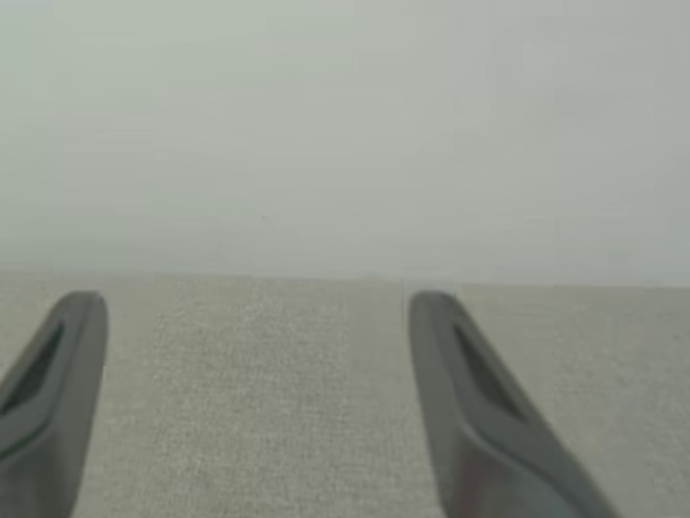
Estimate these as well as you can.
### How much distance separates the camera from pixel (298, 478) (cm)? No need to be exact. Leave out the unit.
31

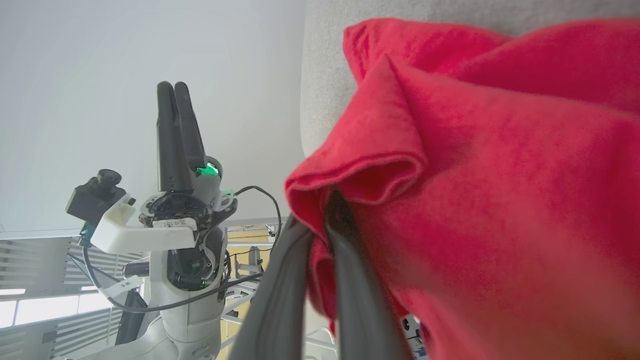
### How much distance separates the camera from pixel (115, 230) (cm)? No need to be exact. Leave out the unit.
18

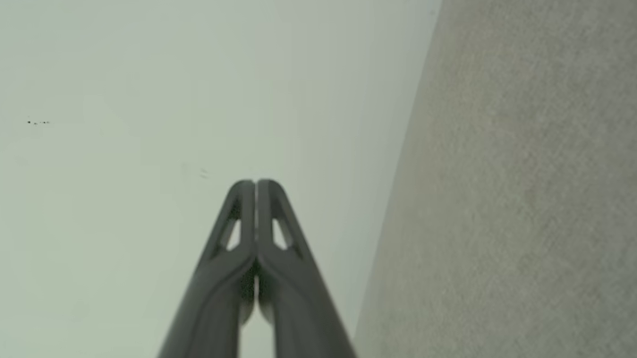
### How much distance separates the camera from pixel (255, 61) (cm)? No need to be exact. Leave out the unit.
58

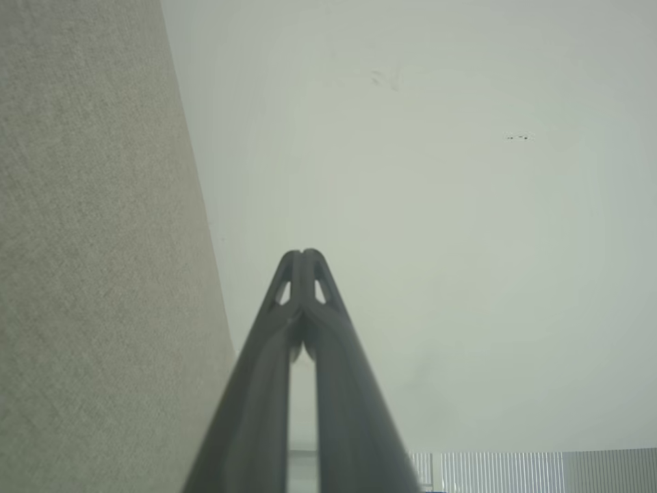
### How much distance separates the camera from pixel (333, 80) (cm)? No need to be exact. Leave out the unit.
51

